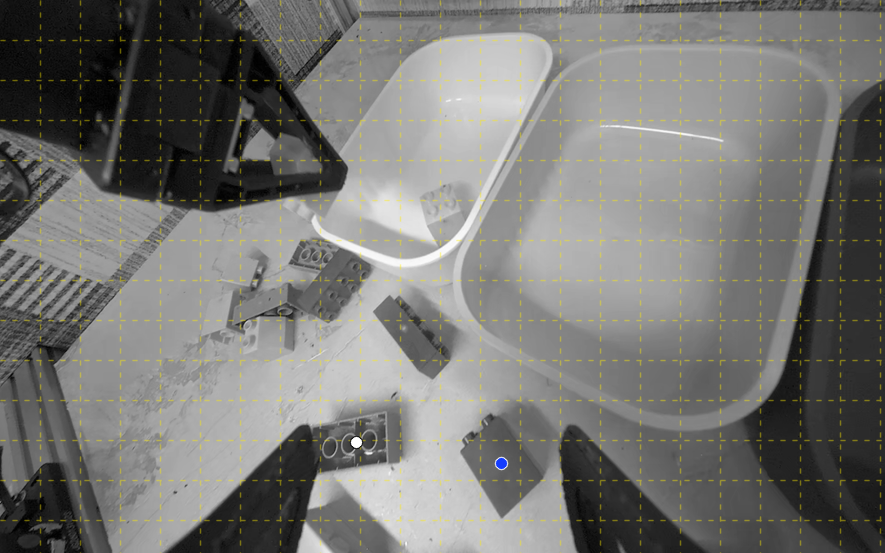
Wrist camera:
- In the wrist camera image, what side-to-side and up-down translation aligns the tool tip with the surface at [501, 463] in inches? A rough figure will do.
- right: 1 in, down: 3 in
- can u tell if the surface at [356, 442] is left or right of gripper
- left
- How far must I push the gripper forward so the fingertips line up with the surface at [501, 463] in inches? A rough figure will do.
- 2 in
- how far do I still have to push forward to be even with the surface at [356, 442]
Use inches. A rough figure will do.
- 4 in
